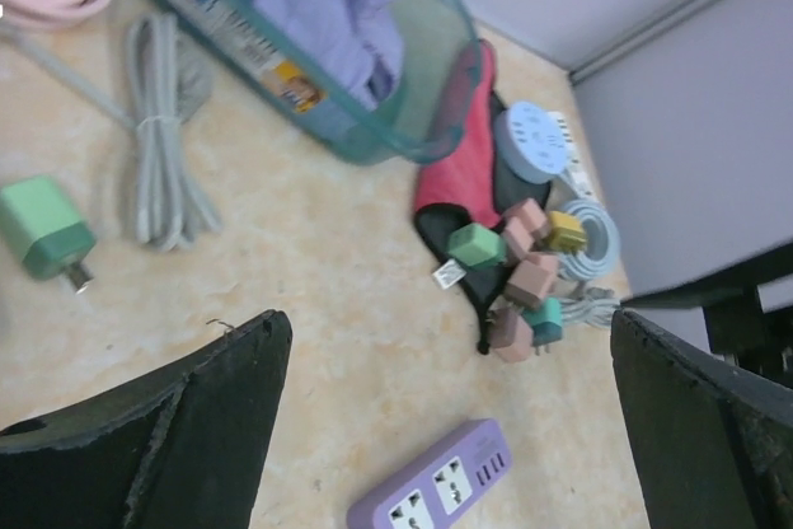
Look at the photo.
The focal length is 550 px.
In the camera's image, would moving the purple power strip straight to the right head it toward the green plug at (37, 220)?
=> no
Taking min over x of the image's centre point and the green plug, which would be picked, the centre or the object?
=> the object
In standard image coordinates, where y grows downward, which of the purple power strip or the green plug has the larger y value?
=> the purple power strip
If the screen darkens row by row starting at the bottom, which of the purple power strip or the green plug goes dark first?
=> the purple power strip
